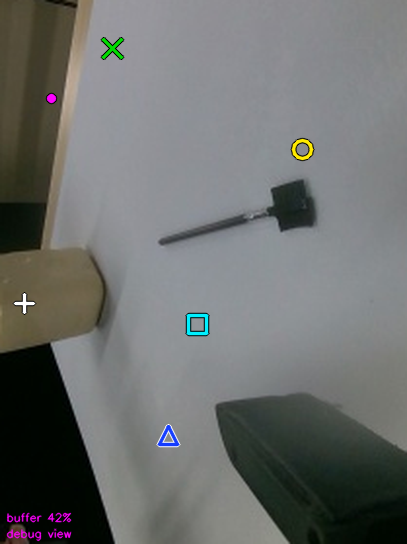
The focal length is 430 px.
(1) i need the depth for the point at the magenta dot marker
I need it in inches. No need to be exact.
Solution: ~59 inches
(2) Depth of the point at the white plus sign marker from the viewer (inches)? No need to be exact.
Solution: ~16 inches
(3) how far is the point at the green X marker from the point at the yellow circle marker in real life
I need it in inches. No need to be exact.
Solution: ~10 inches
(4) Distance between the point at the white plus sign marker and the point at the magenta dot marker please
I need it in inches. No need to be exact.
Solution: ~53 inches
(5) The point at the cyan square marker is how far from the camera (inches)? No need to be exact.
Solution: ~13 inches
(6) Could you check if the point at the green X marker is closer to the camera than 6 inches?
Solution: no
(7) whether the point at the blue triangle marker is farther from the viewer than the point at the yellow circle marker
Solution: yes
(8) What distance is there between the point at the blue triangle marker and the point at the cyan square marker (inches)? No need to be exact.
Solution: ~5 inches
